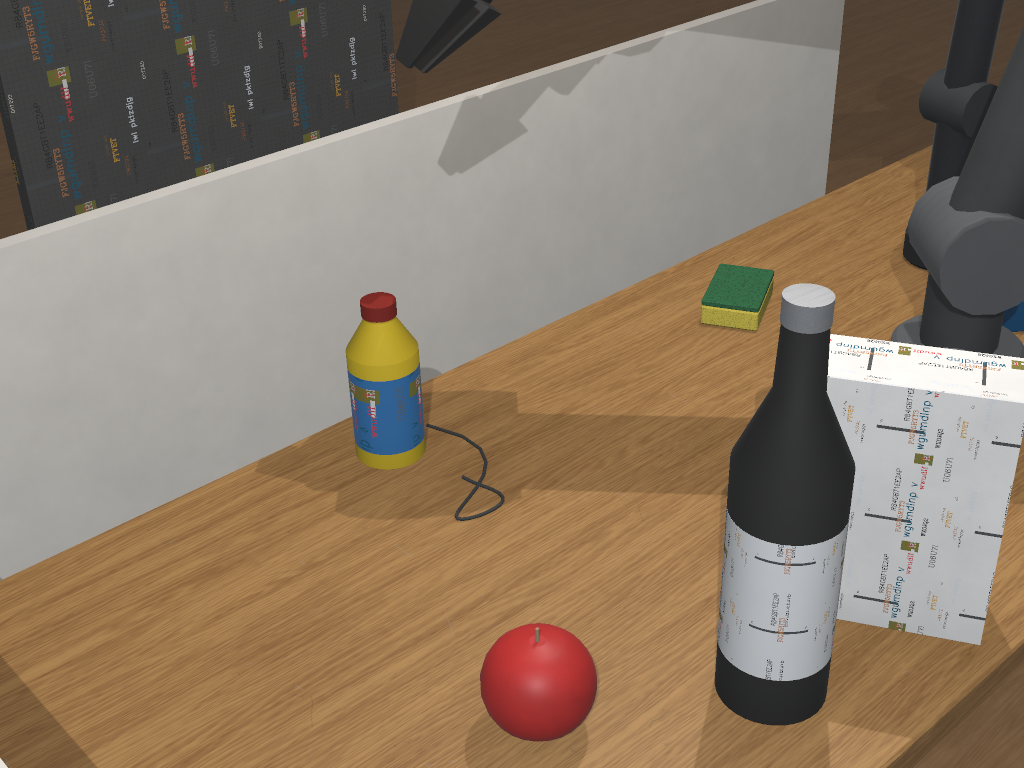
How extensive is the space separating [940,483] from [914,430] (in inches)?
1.73

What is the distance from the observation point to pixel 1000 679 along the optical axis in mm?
947

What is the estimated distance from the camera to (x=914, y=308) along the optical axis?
1.384 meters

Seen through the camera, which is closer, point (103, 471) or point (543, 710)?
point (543, 710)

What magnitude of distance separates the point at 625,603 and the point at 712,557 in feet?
0.291

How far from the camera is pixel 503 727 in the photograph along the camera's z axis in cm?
86.2

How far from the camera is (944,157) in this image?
55.27 inches

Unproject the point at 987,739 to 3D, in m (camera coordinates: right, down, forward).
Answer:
(0.670, 0.501, 1.884)

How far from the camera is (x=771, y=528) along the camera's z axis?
808mm

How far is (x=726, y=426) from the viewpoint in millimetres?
1201

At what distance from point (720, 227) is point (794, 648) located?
122.4 cm

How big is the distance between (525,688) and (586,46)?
13.569ft

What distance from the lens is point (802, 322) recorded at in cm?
75.9

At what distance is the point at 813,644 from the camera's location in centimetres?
85.6

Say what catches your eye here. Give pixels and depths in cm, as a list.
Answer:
- bottle (385, 387): 111.5 cm

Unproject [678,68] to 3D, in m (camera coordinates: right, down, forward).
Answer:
(0.224, -0.425, 1.801)

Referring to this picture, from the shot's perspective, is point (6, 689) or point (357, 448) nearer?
point (6, 689)
